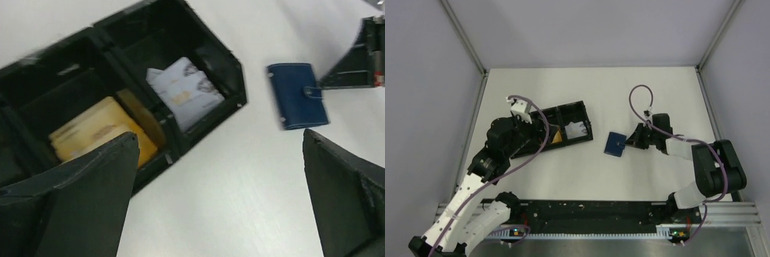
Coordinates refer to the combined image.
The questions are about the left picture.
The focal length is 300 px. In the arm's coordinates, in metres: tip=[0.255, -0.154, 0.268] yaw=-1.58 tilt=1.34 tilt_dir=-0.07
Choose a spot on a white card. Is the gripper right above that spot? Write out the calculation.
White card: pixel (186, 92)
Going straight down, the gripper lands at: (167, 203)
Gap right in the picture ≈ 0.013 m
Gap up in the picture ≈ 0.143 m
Picture right, in the arm's axes = (cos(yaw), sin(yaw)) = (cos(-1.58), sin(-1.58)) = (-0.009, -1.000)
Picture up, in the arm's axes = (-sin(yaw), cos(yaw)) = (1.000, -0.009)
Move = gap right × picture right + gap up × picture up = 0.013 × (-0.009, -1.000) + 0.143 × (1.000, -0.009) = (0.143, -0.014) m
New position = tip + move = (0.255, -0.154) + (0.143, -0.014) = (0.398, -0.168) m
Distance to move = √(0.143² + (-0.014)²) = 0.144 m
Lined up (within 0.02 m)? 0.144 ≥ 0.02, so no
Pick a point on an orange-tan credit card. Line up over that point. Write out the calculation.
Orange-tan credit card: pixel (95, 131)
Going straight down, the gripper lands at: (167, 203)
Gap right in the picture ≈ -0.093 m
Gap up in the picture ≈ 0.076 m
Picture right, in the arm's axes = (cos(yaw), sin(yaw)) = (cos(-1.58), sin(-1.58)) = (-0.009, -1.000)
Picture up, in the arm's axes = (-sin(yaw), cos(yaw)) = (1.000, -0.009)
Move = gap right × picture right + gap up × picture up = -0.093 × (-0.009, -1.000) + 0.076 × (1.000, -0.009) = (0.077, 0.092) m
New position = tip + move = (0.255, -0.154) + (0.077, 0.092) = (0.332, -0.062) m
Distance to move = √(0.077² + 0.092²) = 0.120 m
Lined up before moving (within 0.02 m)? 0.120 ≥ 0.02, so no
